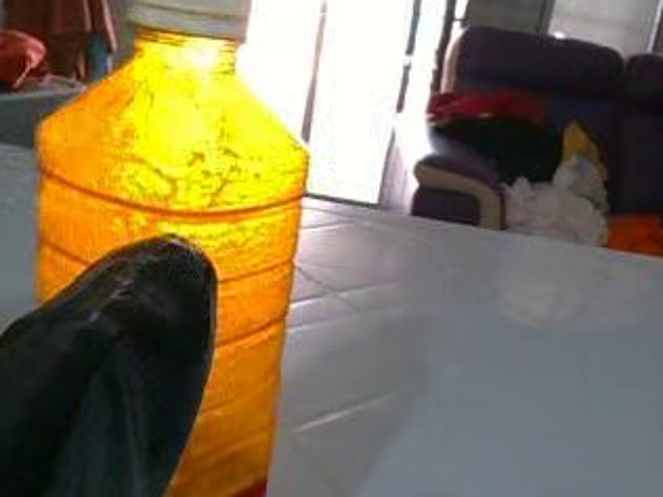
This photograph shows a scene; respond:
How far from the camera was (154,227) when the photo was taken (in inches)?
7.58

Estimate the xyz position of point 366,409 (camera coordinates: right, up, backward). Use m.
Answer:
(0.018, -0.079, -0.419)

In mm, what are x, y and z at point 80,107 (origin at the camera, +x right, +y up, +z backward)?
(-57, 32, -200)

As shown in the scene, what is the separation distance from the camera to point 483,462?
0.387 m

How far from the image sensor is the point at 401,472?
37.1 cm

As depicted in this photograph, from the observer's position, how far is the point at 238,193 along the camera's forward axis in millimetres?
195

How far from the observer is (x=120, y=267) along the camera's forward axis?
8.8cm

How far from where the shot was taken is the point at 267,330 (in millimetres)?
220

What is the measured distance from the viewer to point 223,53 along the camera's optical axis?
20.3 cm

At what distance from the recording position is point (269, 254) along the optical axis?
20.8 centimetres

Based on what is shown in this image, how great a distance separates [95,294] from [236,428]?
0.149 metres

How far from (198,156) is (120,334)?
120 millimetres

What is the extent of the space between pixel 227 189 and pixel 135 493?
118 millimetres

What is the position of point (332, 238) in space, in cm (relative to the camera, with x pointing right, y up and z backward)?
(0.2, 0.9, -66.8)

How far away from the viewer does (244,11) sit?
0.205 meters
